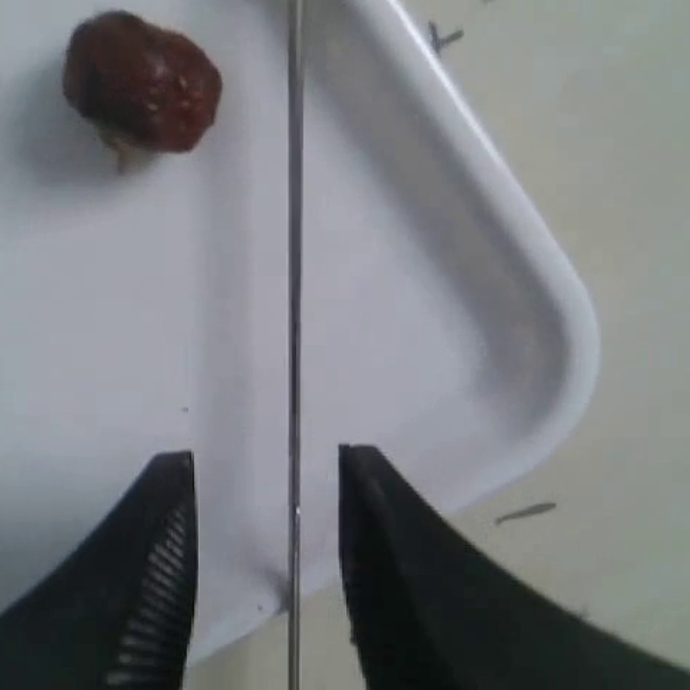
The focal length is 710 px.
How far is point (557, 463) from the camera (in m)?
0.158
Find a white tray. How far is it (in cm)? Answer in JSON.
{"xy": [13, 360], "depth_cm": 15.0}
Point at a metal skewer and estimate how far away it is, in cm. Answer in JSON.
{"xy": [293, 286], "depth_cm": 14.4}
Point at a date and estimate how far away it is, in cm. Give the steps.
Position in the image: (143, 79)
Opposite edges: (91, 122), (194, 41)
Span in the image = sqrt((194 - 91)^2 + (122 - 41)^2) = 131 px
Physical span ≈ 2.2 cm
Distance from the camera = focal length * physical span / span in the image = 710 * 2.2 / 131 = 11.9 cm
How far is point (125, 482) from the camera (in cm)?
15.9
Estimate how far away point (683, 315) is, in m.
0.147
